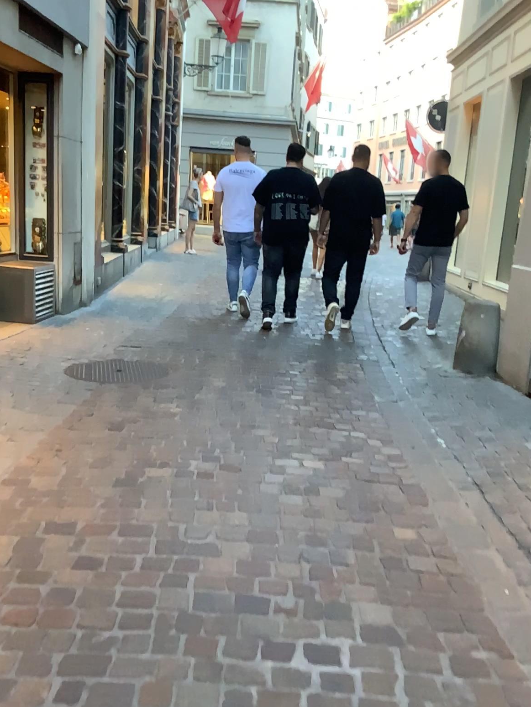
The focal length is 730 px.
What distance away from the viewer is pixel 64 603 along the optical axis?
220 cm

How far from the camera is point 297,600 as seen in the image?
7.52ft

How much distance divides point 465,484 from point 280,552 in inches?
48.5

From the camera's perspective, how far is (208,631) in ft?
6.85

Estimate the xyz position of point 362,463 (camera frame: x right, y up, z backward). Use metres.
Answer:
(0.48, -0.55, -3.62)

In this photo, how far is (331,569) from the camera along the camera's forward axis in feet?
8.21

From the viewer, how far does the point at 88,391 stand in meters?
4.45

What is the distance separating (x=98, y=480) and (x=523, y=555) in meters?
1.75

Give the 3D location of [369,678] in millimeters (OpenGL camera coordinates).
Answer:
(275, -864, -1918)

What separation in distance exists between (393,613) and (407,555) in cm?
42

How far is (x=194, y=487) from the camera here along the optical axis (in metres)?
3.12

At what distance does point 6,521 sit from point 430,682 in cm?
164

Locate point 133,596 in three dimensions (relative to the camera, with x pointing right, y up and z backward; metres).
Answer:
(-0.41, -0.75, -2.25)

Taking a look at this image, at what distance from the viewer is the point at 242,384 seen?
4749mm

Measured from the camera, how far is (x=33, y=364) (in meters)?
5.01

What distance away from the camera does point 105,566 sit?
2427mm
